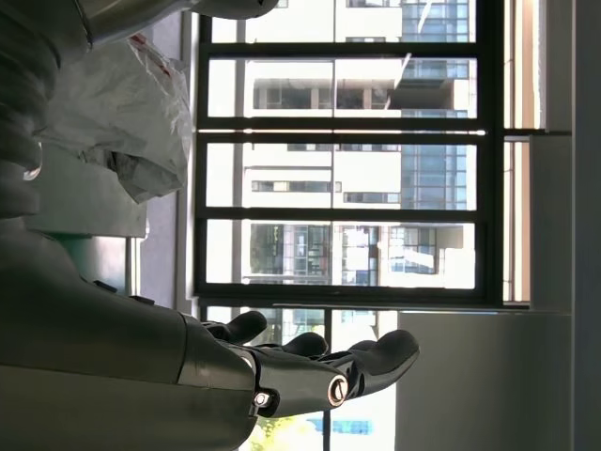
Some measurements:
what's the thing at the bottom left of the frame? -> black robotic hand
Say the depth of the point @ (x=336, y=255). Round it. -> 2.9 m
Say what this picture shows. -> A sideways wrist-camera view of a black robotic hand indoors, with a large dark-framed window and pale buildings outside.
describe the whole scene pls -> The image is rotated on its side and looks across a room toward a bright window with dark frames, through which pale buildings with glass sections are visible. Black robot fingers reach in from the lower left, and more dark robot parts sit along the left and top edges. A crumpled whitish plastic bag or sheet lies at the upper left, and the wall on the right is plain and grey.
